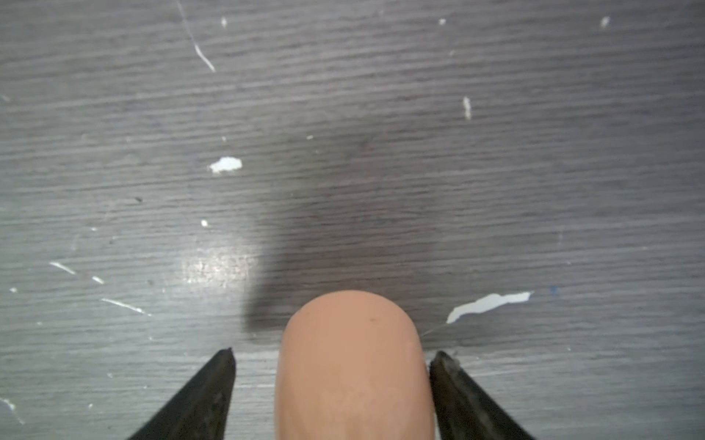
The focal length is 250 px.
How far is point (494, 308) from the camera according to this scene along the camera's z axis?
9.7cm

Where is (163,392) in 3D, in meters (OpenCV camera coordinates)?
(-0.081, 0.073, 0.114)

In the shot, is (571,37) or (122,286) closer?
(571,37)

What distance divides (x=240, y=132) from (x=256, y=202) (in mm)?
22

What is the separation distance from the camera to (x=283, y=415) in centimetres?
7.8

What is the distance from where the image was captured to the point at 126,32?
0.072m

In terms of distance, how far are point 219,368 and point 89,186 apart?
0.074m

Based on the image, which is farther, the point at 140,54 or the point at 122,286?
the point at 122,286

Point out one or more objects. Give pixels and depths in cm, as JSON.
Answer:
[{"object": "table", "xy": [343, 114], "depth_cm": 7.8}, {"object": "dome cap", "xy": [352, 366], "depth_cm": 7.7}]

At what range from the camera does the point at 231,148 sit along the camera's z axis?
3.20 inches

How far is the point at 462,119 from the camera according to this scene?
0.254ft

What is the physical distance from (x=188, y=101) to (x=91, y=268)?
0.242ft

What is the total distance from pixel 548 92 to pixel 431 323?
8.3 centimetres

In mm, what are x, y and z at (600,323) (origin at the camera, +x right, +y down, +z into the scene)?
(104, 37, 98)

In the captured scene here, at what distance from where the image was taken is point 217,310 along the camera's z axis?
100 millimetres

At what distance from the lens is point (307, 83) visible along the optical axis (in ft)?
0.248

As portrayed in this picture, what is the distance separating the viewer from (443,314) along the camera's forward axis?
98 millimetres
